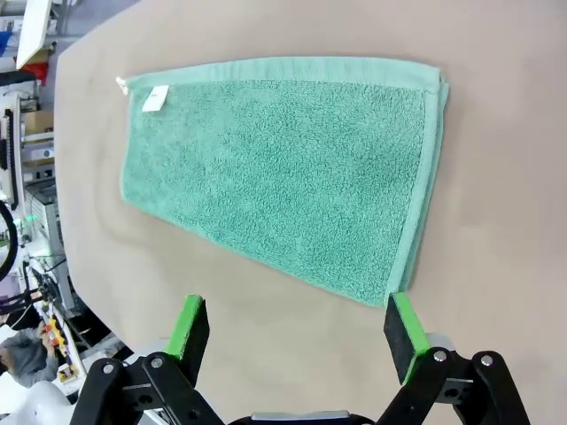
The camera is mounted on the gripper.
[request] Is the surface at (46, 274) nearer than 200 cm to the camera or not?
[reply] Yes.
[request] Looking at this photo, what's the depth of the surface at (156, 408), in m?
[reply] ~0.084 m.
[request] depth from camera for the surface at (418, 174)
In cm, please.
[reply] ~19.0 cm.
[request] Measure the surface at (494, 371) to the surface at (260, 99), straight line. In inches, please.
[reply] ~9.4 in.
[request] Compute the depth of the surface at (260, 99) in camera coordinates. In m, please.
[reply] ~0.248 m.
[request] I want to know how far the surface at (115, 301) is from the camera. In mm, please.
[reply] ~527 mm.
